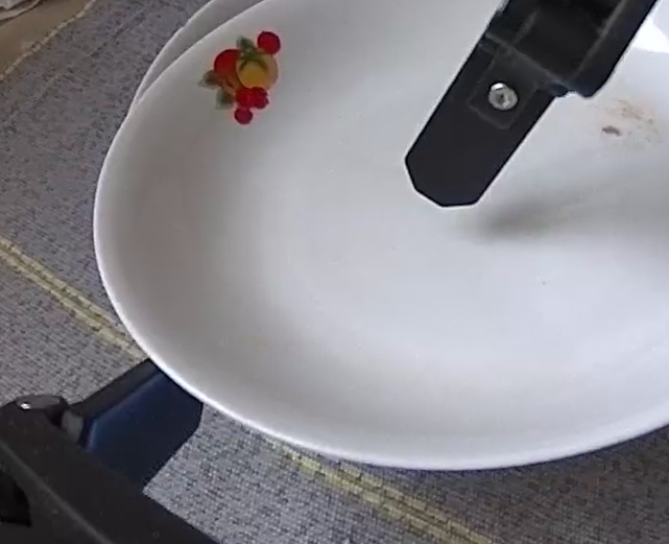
I'd like the distance from the camera to the spot at pixel (415, 400). -> approx. 5.9 inches
Camera distance of the spot at pixel (544, 312)? -> approx. 6.4 inches
What's the depth of the spot at pixel (347, 476) in this frame? -> approx. 7.6 inches
